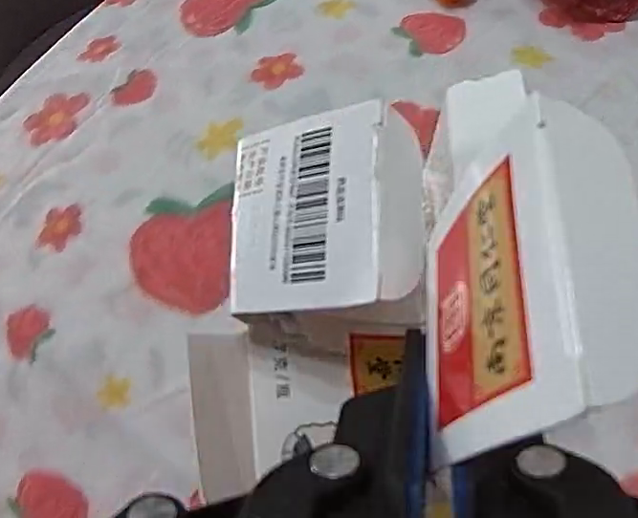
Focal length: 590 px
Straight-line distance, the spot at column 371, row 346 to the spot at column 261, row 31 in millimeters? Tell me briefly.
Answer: About 333 millimeters, straight-line.
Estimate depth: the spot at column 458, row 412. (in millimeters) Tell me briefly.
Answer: That's 86 millimeters.
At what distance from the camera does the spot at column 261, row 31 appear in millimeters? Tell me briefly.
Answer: It's roughly 401 millimeters from the lens.
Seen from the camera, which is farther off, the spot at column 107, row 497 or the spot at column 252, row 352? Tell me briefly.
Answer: The spot at column 107, row 497 sits farther back.
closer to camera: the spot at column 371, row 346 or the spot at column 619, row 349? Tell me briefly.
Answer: Looks like the spot at column 619, row 349.
